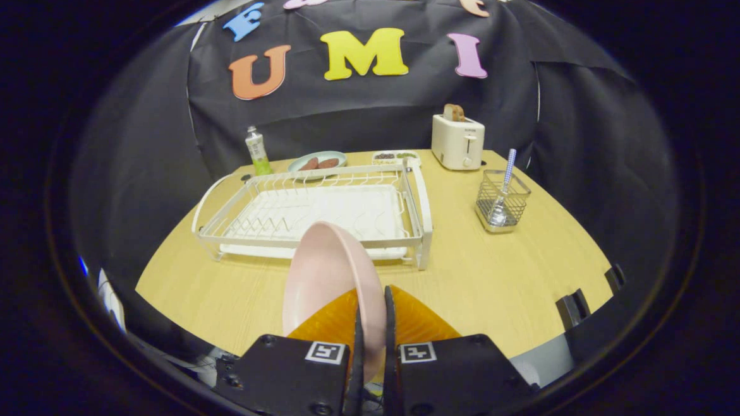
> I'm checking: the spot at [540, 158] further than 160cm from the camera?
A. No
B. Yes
A.
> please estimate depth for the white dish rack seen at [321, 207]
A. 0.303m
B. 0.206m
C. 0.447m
C.
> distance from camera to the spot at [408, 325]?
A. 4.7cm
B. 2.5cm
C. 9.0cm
C.
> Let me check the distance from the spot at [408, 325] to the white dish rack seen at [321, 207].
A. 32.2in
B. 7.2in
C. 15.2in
C.
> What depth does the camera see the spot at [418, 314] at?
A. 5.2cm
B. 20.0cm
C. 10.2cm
C.
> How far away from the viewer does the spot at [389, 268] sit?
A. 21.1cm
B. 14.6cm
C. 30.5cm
C.
